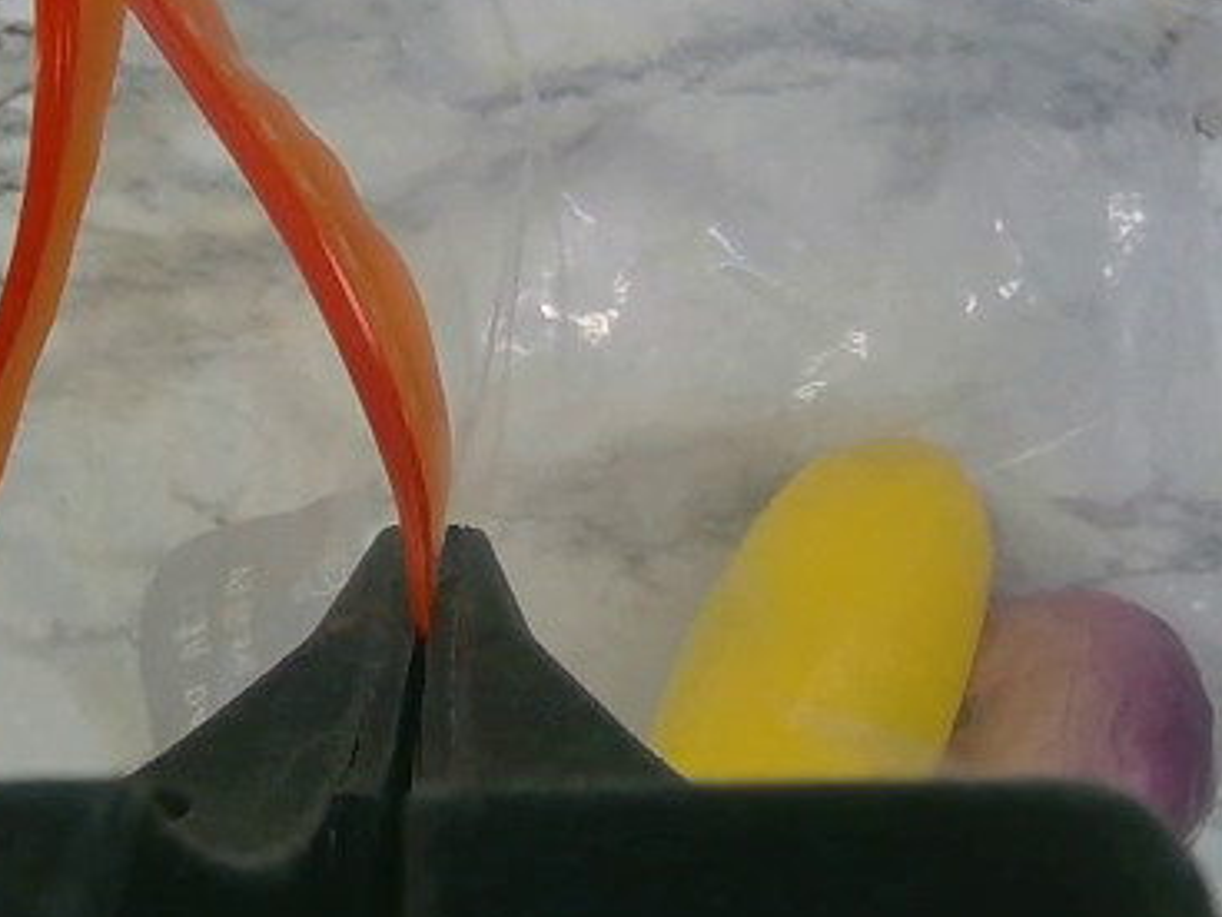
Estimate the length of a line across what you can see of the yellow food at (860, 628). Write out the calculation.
True size ≈ 5.3 cm
Edge pixels: (719, 581), (971, 665)
Size in the image = sqrt((971 - 719)^2 + (665 - 581)^2) = 266 px
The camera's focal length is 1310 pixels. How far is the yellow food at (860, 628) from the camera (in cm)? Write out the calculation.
Distance from the camera = focal length * true size / size in the image = 1310 * 5.3 / 266 = 26.1 cm
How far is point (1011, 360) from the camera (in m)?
0.33
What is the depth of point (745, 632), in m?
0.27
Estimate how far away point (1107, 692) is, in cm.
25.8
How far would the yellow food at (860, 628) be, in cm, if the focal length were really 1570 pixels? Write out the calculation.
Distance from the camera = focal length * true size / size in the image = 1570 * 5.3 / 266 = 31.3 cm
